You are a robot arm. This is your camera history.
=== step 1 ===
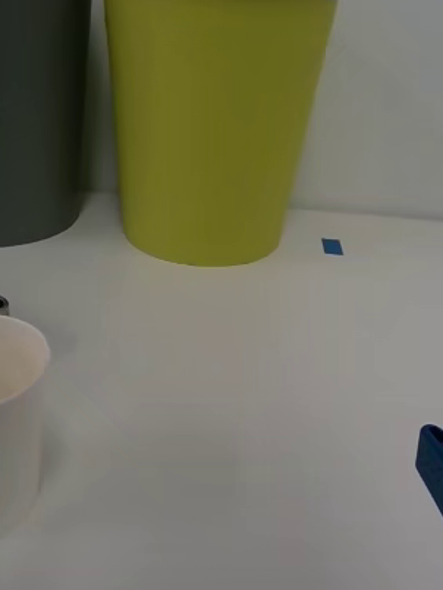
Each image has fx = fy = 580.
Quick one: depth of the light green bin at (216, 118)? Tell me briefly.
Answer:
Close to 44.5 cm.
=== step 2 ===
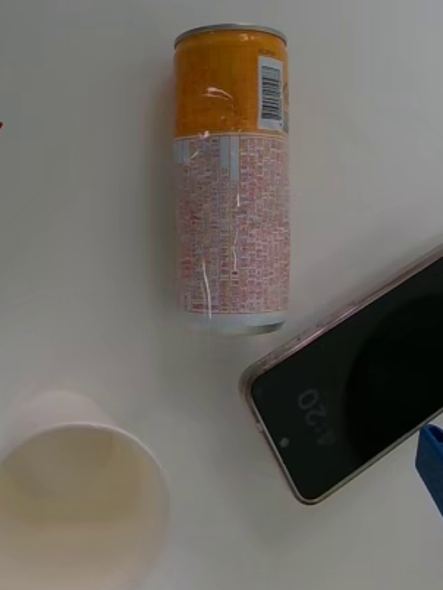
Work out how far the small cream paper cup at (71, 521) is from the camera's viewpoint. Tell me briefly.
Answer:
25.9 cm from the camera.
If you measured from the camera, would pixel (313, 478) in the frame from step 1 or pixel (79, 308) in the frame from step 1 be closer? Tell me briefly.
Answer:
The nearer one is pixel (313, 478) in the frame from step 1.
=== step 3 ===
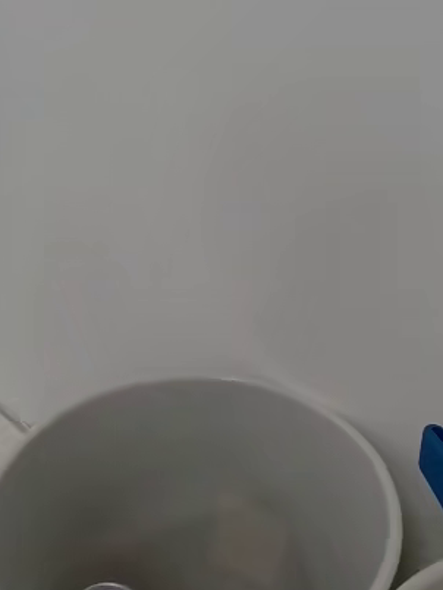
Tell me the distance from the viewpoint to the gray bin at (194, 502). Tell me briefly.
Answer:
40.6 cm.
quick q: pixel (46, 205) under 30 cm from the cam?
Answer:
No
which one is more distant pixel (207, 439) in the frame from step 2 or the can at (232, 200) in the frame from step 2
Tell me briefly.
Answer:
Pixel (207, 439) in the frame from step 2, I'd say.
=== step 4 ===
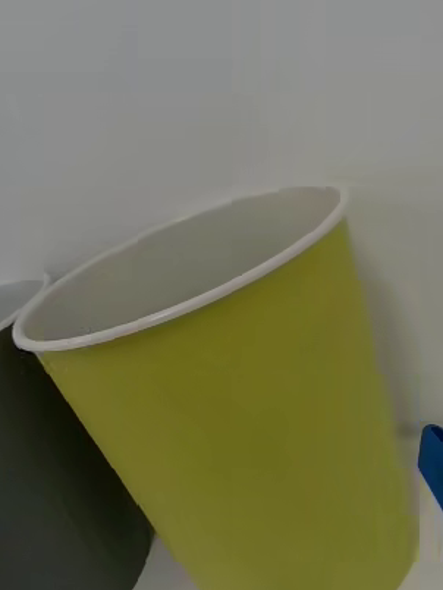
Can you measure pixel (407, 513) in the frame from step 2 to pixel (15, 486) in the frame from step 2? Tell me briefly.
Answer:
Around 23.2 cm.
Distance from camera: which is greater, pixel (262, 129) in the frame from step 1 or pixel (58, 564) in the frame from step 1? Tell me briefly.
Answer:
Pixel (262, 129) in the frame from step 1, it's more distant.
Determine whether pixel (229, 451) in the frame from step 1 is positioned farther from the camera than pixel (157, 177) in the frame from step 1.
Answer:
No
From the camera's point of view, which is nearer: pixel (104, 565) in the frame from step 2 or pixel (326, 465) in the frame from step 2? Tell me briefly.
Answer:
Pixel (104, 565) in the frame from step 2, I think.
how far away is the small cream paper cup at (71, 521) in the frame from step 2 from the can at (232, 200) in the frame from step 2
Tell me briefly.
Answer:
Roughly 16.0 cm in a straight line.
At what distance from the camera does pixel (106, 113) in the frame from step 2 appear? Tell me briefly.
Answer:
It's roughly 27.2 cm from the lens.
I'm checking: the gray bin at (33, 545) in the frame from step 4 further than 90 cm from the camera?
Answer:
No
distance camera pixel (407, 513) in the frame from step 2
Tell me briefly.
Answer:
It's 35.6 cm away.
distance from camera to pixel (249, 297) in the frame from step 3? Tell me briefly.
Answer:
Depth: 37.1 cm.
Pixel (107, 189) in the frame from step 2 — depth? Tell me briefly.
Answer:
27.6 cm, roughly.
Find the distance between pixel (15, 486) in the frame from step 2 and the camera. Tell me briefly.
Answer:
Roughly 27.1 cm from the viewpoint.
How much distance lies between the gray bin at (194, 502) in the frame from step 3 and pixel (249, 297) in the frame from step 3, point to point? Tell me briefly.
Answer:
15.3 cm
